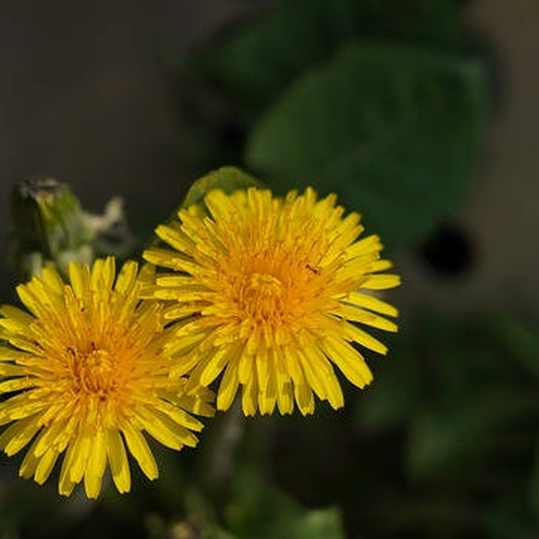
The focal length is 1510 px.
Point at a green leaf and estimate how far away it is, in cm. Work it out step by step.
Pixel: (378, 134)
Edges: (249, 142), (479, 128)
Apparent size = √((479 - 249)² + (142 - 128)²) = 230 px
Physical size ≈ 4.4 cm
Depth = focal length × physical size / apparent size = 1510 × 4.4 / 230 = 28.9 cm
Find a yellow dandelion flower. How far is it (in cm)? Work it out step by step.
Pixel: (270, 298)
Edges: (159, 235), (384, 352)
Apparent size = √((384 - 159)² + (352 - 235)²) = 254 px
Physical size ≈ 3.8 cm
Depth = focal length × physical size / apparent size = 1510 × 3.8 / 254 = 22.6 cm
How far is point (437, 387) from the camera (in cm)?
31.2
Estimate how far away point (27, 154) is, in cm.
35.1
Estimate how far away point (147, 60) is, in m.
0.334
